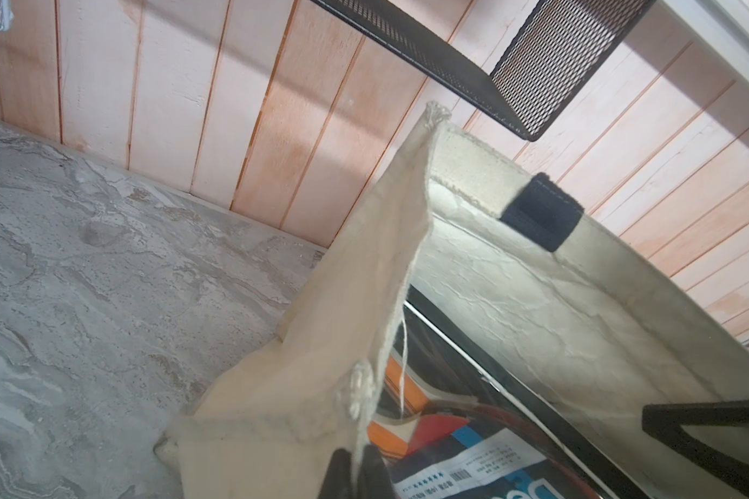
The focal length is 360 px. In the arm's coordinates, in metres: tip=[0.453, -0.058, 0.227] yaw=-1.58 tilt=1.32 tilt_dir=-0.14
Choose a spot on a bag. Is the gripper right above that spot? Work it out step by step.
Bag: pixel (547, 291)
Going straight down, the gripper lands: below the picture
Gap right in the picture ≈ 0.102 m
Gap up in the picture ≈ 0.088 m
Picture right, in the arm's axes = (cos(yaw), sin(yaw)) = (cos(-1.58), sin(-1.58)) = (-0.009, -1.000)
Picture up, in the arm's axes = (-sin(yaw), cos(yaw)) = (1.000, -0.009)
Move = gap right · picture right + gap up · picture up = 0.102 · (-0.009, -1.000) + 0.088 · (1.000, -0.009) = (0.087, -0.103) m
New position = tip + move = (0.453, -0.058) + (0.087, -0.103) = (0.540, -0.161) m
Length of the move = √(0.087² + (-0.103)²) = 0.135 m
Lined up (within 0.02 m)? 0.135 ≥ 0.02, so no
